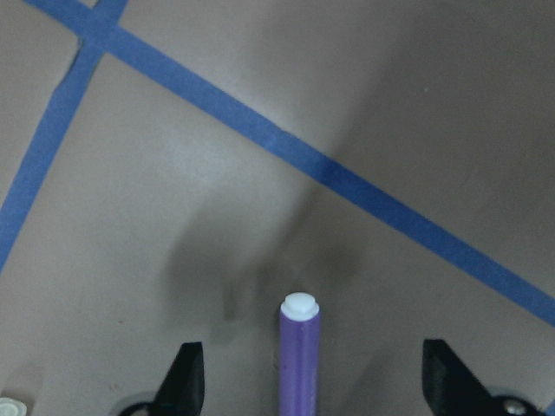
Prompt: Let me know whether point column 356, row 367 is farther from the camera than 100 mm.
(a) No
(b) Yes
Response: (b)

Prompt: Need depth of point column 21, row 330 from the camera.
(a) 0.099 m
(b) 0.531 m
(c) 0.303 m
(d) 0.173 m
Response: (d)

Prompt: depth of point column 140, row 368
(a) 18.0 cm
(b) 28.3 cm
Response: (a)

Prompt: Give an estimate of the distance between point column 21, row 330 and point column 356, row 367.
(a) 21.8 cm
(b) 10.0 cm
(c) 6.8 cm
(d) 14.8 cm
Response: (d)

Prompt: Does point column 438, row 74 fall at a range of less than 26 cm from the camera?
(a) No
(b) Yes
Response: (b)

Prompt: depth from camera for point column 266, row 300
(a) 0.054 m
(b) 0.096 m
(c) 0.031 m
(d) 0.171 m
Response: (d)

